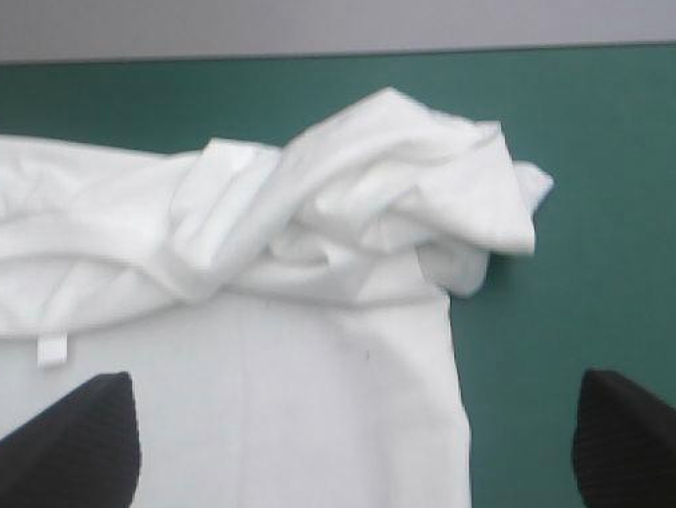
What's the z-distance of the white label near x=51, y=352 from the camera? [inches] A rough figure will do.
Close to 14in.
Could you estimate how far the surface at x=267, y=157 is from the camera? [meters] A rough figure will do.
Approximately 0.38m.
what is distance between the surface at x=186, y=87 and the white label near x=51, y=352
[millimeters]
Estimated: 177mm.
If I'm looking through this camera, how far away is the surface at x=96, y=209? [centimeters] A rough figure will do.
It's 37cm away.
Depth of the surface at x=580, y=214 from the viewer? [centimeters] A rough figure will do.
37cm.
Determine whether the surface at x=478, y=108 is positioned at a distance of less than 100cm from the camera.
Yes
